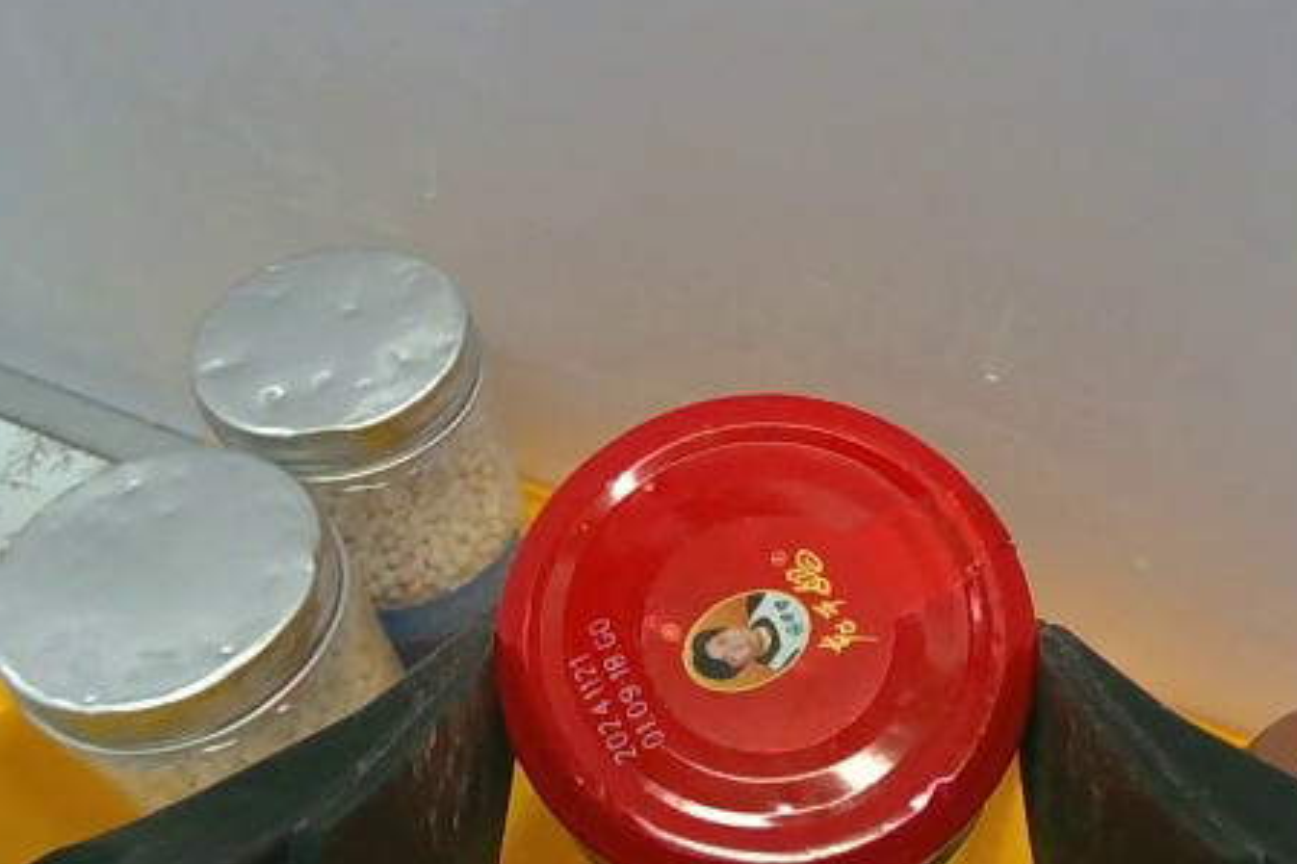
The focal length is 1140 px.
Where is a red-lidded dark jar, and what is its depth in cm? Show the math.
Location: (766, 608)
Opposite edges: (579, 469), (955, 845)
Apparent size = sqrt((955 - 579)^2 + (845 - 469)^2) = 532 px
Physical size: about 6.4 cm
Depth = focal length * physical size / apparent size = 1140 * 6.4 / 532 = 13.7 cm
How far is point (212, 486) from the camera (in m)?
0.206
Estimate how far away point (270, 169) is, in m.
0.309
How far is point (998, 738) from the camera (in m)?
0.126
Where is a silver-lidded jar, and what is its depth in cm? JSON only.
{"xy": [183, 625], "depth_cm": 18.9}
